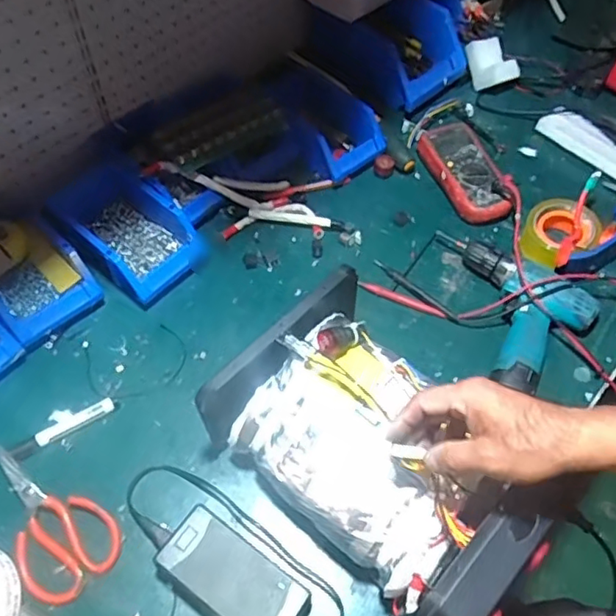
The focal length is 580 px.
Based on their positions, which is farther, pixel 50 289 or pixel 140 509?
pixel 50 289

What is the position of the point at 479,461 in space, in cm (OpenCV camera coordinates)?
(13.2, 11.8, 44.9)

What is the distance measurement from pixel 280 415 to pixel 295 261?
10.95 inches

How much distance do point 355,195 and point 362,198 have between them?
0.013m

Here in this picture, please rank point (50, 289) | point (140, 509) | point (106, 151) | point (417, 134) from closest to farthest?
point (140, 509), point (50, 289), point (106, 151), point (417, 134)

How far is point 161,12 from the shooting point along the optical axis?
0.765 m

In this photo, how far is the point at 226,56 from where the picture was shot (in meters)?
0.892

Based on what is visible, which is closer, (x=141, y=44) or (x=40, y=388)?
(x=40, y=388)

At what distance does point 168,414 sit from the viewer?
2.293ft

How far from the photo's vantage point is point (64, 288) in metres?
0.752

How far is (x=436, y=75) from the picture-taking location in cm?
96.7

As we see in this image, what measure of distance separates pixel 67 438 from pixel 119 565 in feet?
0.504

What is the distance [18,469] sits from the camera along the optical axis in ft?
2.084

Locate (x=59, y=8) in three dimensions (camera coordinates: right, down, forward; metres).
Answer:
(-0.282, -0.339, 0.660)

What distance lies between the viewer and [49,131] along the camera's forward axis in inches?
29.69

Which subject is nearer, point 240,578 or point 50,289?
point 240,578

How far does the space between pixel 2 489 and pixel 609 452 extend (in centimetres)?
61.3

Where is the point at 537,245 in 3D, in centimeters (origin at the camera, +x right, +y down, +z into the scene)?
(32.9, -8.9, 83.5)

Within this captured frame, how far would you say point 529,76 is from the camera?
1032mm

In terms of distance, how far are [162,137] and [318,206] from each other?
239 mm

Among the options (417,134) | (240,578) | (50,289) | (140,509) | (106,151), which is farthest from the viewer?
(417,134)

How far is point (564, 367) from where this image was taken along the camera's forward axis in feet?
2.486

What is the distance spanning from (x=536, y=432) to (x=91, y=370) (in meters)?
0.520
